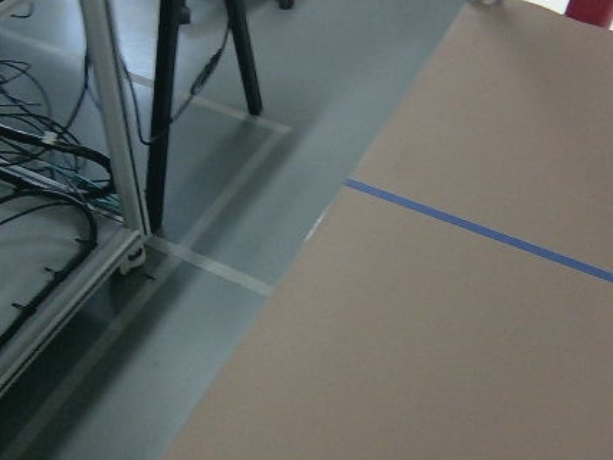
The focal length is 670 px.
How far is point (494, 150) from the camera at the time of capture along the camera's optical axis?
642mm

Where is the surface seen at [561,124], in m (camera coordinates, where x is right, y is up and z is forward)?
(0.255, 0.106, 0.672)

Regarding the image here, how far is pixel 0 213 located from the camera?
1.469m

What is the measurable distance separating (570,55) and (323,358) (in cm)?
48.1

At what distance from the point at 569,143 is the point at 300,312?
33.2 cm

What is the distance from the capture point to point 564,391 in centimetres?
48.0

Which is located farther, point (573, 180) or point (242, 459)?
point (573, 180)

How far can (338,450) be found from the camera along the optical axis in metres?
0.443

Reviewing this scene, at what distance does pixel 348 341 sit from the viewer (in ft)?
1.636

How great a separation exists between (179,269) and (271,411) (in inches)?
42.95

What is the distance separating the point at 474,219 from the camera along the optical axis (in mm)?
584

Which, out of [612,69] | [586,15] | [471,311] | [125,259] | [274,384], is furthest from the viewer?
[125,259]

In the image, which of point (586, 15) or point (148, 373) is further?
point (148, 373)

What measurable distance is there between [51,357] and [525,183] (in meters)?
1.079

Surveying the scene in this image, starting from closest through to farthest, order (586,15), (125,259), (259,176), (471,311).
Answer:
(471,311) < (586,15) < (125,259) < (259,176)

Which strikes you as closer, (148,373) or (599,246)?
(599,246)

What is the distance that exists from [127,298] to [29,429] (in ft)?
1.099

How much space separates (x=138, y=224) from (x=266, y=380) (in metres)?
1.023

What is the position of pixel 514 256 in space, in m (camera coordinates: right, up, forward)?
(0.174, -0.022, 0.559)

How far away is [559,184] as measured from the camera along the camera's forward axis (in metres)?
0.617

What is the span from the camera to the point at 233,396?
1.525 feet

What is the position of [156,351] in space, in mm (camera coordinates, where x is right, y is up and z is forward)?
(-311, -252, 1375)

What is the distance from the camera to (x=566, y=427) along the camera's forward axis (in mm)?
461
